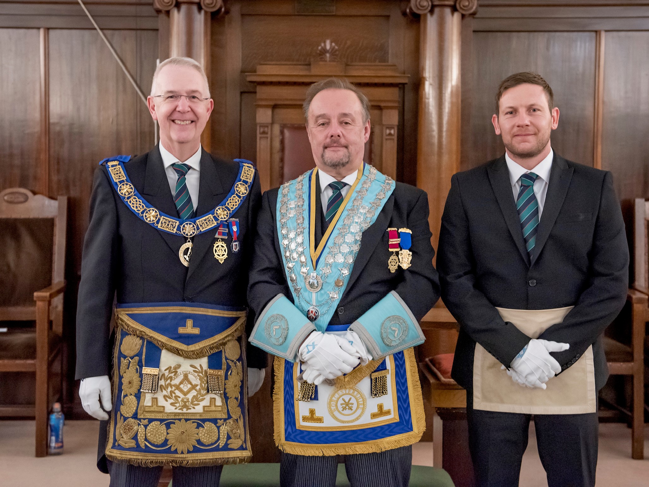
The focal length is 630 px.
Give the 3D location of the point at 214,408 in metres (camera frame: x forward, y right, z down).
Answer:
(1.78, -0.31, 0.47)

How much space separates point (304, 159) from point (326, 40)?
0.75 meters

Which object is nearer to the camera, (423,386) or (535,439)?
(423,386)

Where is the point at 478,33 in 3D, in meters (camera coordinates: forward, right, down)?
(3.88, 0.95, -1.30)

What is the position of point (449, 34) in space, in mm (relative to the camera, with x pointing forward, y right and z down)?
(3689, 737, -1230)

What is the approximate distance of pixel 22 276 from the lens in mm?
3813

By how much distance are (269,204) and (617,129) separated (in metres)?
2.86

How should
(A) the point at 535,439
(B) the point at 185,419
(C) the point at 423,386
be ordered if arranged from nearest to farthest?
(B) the point at 185,419
(C) the point at 423,386
(A) the point at 535,439

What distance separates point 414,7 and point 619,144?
154 cm

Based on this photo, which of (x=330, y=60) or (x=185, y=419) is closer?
(x=185, y=419)

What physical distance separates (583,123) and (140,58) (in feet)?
9.15

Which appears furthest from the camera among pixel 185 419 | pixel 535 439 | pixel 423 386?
pixel 535 439

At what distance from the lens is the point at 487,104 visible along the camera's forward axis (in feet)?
12.8

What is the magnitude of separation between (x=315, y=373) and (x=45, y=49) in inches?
125

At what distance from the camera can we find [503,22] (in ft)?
12.7

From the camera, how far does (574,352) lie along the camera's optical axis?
1808 mm

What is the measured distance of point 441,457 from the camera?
2.48 meters

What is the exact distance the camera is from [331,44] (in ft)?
12.7

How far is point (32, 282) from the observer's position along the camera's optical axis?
381 cm

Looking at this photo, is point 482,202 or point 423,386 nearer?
point 482,202

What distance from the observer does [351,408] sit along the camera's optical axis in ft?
5.74

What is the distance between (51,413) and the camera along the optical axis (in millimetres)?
3492

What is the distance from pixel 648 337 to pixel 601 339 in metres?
1.75
